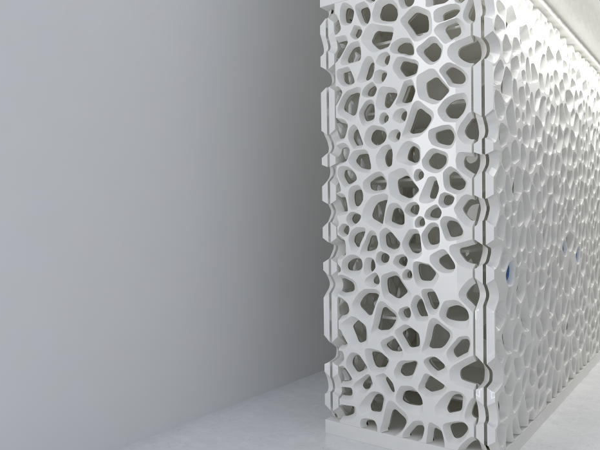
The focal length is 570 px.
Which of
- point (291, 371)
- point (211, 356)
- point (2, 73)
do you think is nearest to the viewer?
point (2, 73)

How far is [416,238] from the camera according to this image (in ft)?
15.6

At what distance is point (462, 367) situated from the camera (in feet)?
11.8

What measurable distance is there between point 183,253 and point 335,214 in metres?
1.21

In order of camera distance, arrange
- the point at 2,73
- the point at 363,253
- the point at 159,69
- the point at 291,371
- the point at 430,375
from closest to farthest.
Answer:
the point at 2,73 < the point at 430,375 < the point at 363,253 < the point at 159,69 < the point at 291,371

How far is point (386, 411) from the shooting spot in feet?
12.8

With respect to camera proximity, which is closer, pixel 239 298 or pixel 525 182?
pixel 525 182

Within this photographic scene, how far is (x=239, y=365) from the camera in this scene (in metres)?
4.93

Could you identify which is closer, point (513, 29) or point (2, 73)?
point (2, 73)

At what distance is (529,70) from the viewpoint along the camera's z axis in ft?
13.2

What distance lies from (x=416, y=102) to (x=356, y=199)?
0.81 meters

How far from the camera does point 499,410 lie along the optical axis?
3.63m

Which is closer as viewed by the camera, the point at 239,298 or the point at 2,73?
the point at 2,73

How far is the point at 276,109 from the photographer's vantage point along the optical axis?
5346 mm

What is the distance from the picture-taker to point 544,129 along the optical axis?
14.3ft

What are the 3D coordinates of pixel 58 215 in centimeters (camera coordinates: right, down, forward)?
(-152, -6, 363)

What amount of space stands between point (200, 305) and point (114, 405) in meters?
0.99

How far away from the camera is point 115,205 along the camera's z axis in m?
3.96

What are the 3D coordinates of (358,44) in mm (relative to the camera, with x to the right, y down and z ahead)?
(408, -1265, 4000)

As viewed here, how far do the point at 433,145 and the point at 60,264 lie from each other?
2488 millimetres

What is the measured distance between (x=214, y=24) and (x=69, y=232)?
2.13 m

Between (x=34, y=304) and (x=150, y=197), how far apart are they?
3.64 ft

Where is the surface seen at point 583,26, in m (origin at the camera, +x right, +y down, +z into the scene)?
(2.37, -1.66, 4.76)
